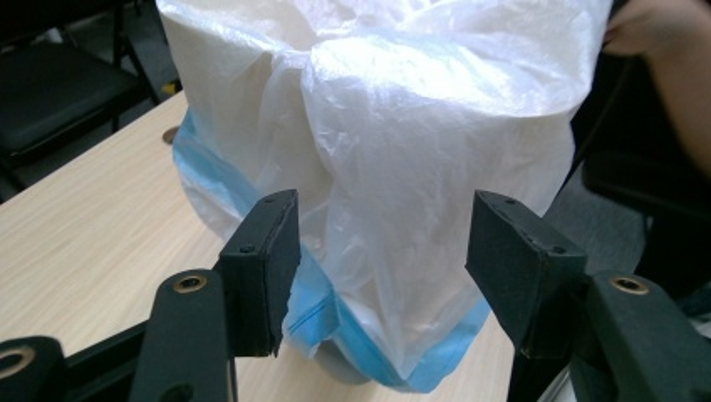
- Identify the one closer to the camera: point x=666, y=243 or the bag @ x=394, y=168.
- the bag @ x=394, y=168
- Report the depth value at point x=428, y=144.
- 10.9 centimetres
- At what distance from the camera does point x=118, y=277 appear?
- 38.1 centimetres
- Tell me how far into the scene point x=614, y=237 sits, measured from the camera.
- 126.6 centimetres
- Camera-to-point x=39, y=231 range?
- 41.2 centimetres
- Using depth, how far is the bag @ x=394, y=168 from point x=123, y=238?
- 41.2 centimetres
